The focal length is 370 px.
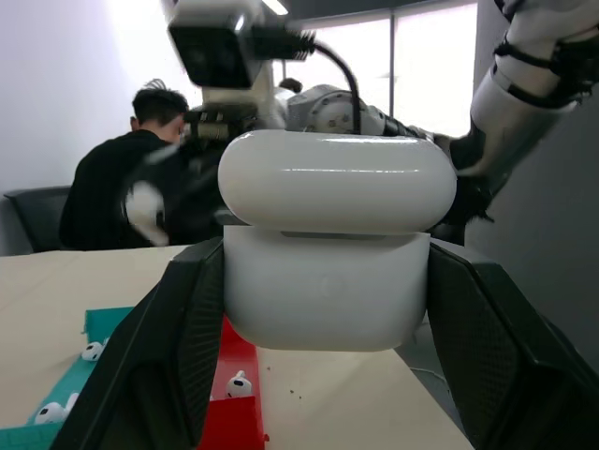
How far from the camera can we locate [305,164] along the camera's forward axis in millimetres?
78

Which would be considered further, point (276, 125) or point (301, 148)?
point (276, 125)

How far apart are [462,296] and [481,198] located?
0.308 metres

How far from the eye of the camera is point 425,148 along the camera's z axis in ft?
0.270

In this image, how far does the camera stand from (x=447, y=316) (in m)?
0.081

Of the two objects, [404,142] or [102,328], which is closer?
[404,142]

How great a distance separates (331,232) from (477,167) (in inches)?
11.71

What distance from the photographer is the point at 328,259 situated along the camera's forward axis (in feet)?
0.283

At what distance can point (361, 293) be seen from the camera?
85 millimetres

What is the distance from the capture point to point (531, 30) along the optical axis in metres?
0.257

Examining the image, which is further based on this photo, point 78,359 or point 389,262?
point 78,359

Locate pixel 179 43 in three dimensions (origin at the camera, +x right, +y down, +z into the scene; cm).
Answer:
(-5.9, -9.1, 18.1)

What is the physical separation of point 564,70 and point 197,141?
0.257 m

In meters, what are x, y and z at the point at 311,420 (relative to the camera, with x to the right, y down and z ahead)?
(0.009, 0.132, 0.247)

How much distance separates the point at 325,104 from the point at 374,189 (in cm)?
22.9

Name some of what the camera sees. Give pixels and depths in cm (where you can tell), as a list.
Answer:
- seated person [123, 192]
- lid uppermost [337, 184]: 7.8 cm

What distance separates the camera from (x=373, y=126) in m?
0.292

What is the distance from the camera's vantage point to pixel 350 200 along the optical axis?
7.8 centimetres
